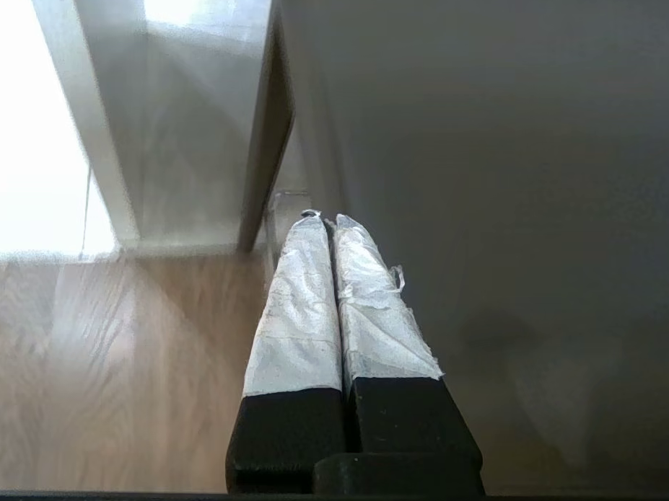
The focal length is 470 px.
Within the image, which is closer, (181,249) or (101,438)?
(101,438)

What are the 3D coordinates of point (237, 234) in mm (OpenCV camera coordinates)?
(-178, -28, 849)

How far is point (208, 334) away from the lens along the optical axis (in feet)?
2.506

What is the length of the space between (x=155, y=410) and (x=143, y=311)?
0.163m

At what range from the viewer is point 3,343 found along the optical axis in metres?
0.686

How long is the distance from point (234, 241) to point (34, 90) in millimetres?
529

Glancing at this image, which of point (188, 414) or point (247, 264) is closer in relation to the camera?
point (188, 414)

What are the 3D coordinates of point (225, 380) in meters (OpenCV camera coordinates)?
(-0.176, 0.210, 0.738)

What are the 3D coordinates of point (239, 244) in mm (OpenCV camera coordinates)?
(-172, -10, 837)

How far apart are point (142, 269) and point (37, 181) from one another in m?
0.268

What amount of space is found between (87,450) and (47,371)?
0.451ft

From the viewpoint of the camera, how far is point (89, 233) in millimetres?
789

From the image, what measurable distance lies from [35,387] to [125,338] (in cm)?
14.9

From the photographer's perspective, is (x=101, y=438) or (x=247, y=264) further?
(x=247, y=264)

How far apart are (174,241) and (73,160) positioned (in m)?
0.255

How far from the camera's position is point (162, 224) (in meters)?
0.827

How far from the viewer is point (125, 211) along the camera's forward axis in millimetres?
726

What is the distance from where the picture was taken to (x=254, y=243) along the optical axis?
850mm

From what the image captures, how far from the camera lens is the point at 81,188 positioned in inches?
32.38

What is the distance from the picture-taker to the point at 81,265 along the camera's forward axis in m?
0.764

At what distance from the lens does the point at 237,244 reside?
33.10 inches
